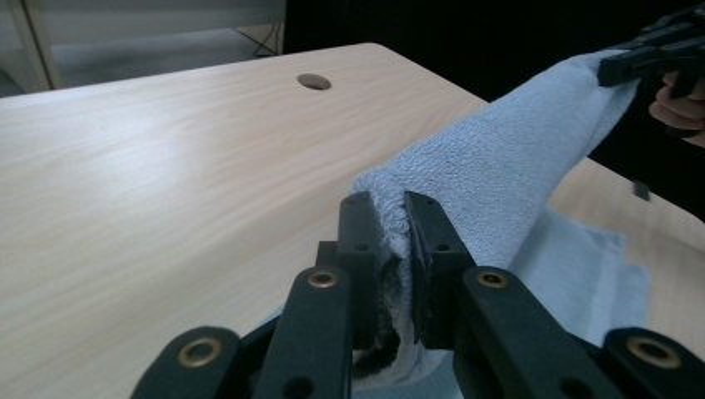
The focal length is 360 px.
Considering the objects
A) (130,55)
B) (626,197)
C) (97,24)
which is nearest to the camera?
(626,197)

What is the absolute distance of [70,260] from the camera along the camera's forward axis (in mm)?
233

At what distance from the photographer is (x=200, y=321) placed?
0.739 feet

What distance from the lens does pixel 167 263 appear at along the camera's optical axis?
0.816 ft

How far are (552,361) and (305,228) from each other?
262 millimetres

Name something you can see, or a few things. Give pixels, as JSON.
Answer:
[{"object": "towel", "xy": [501, 175]}]

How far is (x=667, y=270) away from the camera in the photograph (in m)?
0.38

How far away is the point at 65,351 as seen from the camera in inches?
7.71

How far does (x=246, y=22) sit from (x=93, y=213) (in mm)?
1697

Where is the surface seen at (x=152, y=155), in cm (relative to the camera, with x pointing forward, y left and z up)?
(32.2, 18.0, 4.0)

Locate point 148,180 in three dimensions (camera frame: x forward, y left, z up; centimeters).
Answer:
(29.9, 17.0, 1.6)

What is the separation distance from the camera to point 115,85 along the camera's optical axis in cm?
38.5

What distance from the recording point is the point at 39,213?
25.2 centimetres

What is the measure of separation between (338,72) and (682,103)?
1.335ft

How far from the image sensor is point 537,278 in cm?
31.9

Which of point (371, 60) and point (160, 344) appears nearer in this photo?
point (160, 344)

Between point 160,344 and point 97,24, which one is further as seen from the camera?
point 97,24

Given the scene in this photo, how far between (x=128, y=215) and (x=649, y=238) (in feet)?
1.77
